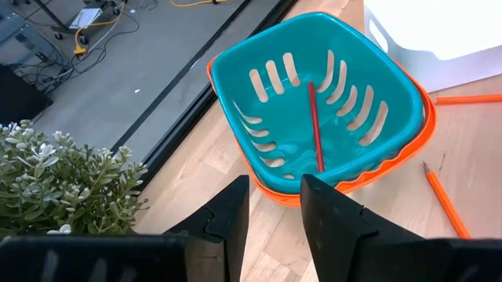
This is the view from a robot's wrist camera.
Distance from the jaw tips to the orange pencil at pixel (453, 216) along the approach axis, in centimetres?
10.5

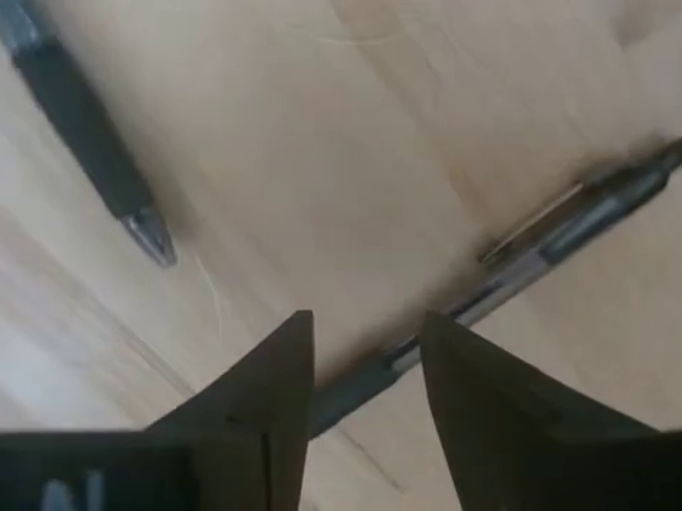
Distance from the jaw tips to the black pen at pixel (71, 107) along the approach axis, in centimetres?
1.4

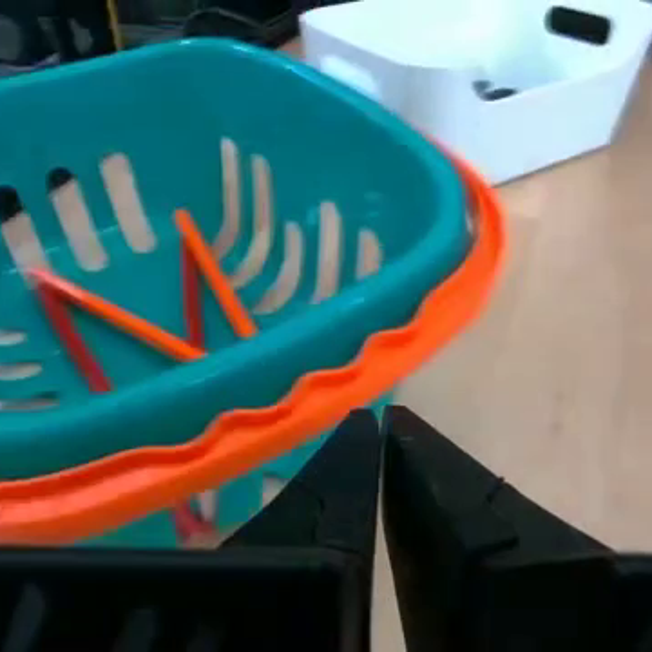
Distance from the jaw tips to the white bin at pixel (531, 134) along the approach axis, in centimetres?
26.5

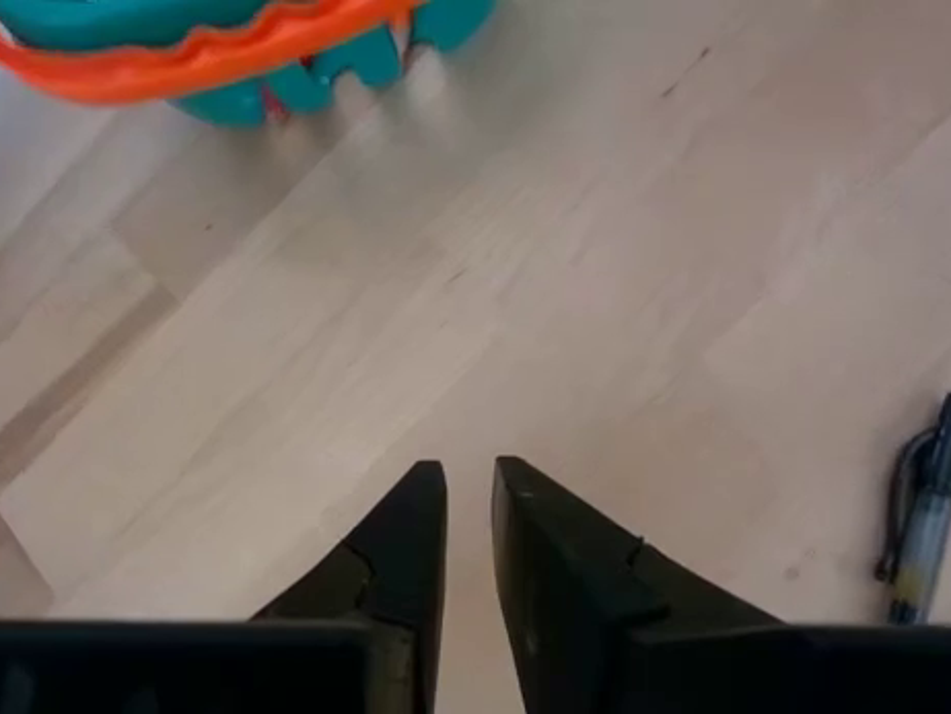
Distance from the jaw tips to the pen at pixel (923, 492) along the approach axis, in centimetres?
6.1

